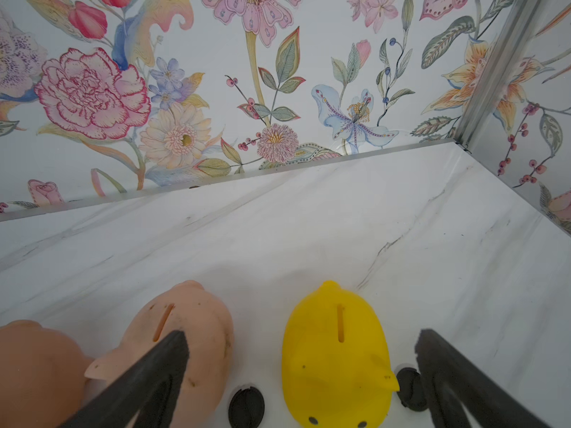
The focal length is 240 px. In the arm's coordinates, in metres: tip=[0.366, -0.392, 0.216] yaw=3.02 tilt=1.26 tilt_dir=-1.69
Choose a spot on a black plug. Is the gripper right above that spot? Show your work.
Black plug: pixel (246, 406)
Spot straight below the gripper: (304, 399)
Gap right in the picture ≈ -0.060 m
Gap up in the picture ≈ 0.009 m (measured parallel to the ground, though from here the point appears below the landing spot)
Picture right, in the arm's axes = (cos(yaw), sin(yaw)) = (cos(3.02), sin(3.02)) = (-0.993, 0.121)
Picture up, in the arm's axes = (-sin(yaw), cos(yaw)) = (-0.121, -0.993)
Move = gap right * picture right + gap up * picture up = -0.060 * (-0.993, 0.121) + 0.009 * (-0.121, -0.993) = (0.058, -0.016) m
Target = tip + move = (0.366, -0.392) + (0.058, -0.016) = (0.424, -0.408) m
Distance to move = sqrt(0.058^2 + (-0.016)^2) = 0.060 m
Lined up (within 0.02 m)? 0.060 >= 0.02, so no
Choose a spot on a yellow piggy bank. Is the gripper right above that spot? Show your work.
Yellow piggy bank: pixel (334, 356)
Spot straight below the gripper: (304, 399)
Gap right in the picture ≈ 0.022 m
Gap up in the picture ≈ 0.023 m
Picture right, in the arm's axes = (cos(yaw), sin(yaw)) = (cos(3.02), sin(3.02)) = (-0.993, 0.121)
Picture up, in the arm's axes = (-sin(yaw), cos(yaw)) = (-0.121, -0.993)
Move = gap right * picture right + gap up * picture up = 0.022 * (-0.993, 0.121) + 0.023 * (-0.121, -0.993) = (-0.025, -0.020) m
Target = tip + move = (0.366, -0.392) + (-0.025, -0.020) = (0.341, -0.412) m
Distance to move = sqrt((-0.025)^2 + (-0.020)^2) = 0.032 m
Lined up (within 0.02 m)? 0.032 >= 0.02, so no
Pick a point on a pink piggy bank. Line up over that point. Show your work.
Pink piggy bank: pixel (193, 325)
Spot straight below the gripper: (304, 399)
Gap right in the picture ≈ -0.096 m
Gap up in the picture ≈ 0.049 m
Picture right, in the arm's axes = (cos(yaw), sin(yaw)) = (cos(3.02), sin(3.02)) = (-0.993, 0.121)
Picture up, in the arm's axes = (-sin(yaw), cos(yaw)) = (-0.121, -0.993)
Move = gap right * picture right + gap up * picture up = -0.096 * (-0.993, 0.121) + 0.049 * (-0.121, -0.993) = (0.089, -0.060) m
Target = tip + move = (0.366, -0.392) + (0.089, -0.060) = (0.455, -0.452) m
Distance to move = sqrt(0.089^2 + (-0.060)^2) = 0.107 m
Lined up already (within 0.02 m)? 0.107 >= 0.02, so no
